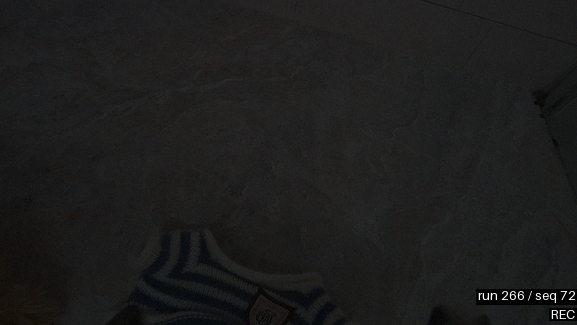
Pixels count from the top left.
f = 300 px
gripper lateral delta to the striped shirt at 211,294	5.4 cm to the left.
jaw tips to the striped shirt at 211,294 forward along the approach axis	10.8 cm.
